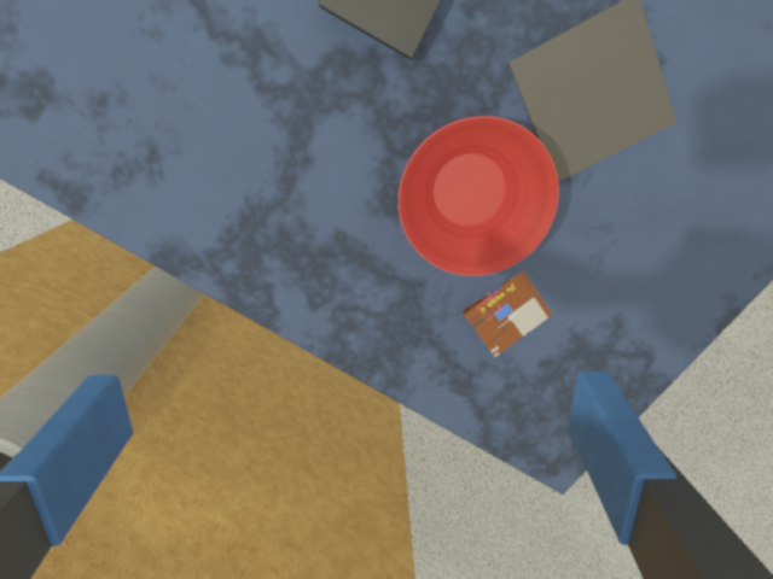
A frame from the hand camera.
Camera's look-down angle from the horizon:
69°
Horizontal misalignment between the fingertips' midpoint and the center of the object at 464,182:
8 centimeters
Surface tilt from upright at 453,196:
90°
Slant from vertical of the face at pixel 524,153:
37°
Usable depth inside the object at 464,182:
4 centimeters
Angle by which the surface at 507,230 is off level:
53°
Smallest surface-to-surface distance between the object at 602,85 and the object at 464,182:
3 centimeters
